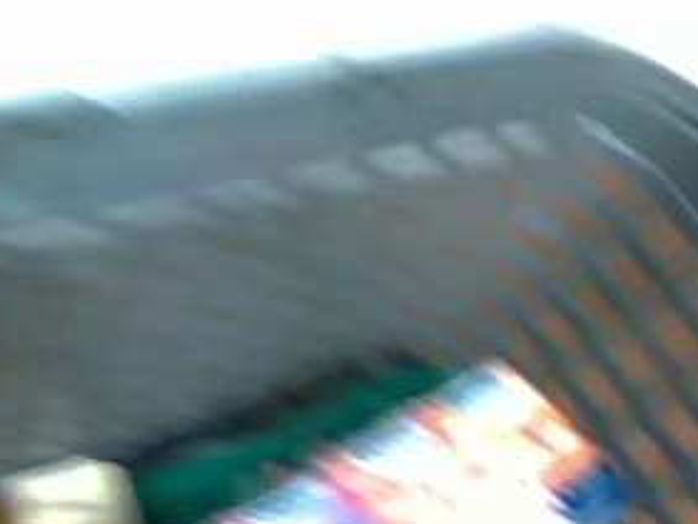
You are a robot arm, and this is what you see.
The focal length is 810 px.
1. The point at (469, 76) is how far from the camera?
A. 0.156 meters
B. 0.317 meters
B
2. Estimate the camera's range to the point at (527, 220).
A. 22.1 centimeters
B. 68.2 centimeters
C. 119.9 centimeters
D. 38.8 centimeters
D
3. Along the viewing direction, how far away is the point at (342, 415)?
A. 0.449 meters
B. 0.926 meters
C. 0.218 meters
A
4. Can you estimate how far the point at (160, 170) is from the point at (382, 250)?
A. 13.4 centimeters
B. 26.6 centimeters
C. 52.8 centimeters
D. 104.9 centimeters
A
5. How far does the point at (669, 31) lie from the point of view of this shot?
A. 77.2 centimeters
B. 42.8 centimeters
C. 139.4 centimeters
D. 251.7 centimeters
A
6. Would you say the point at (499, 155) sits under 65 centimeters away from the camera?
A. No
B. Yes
B
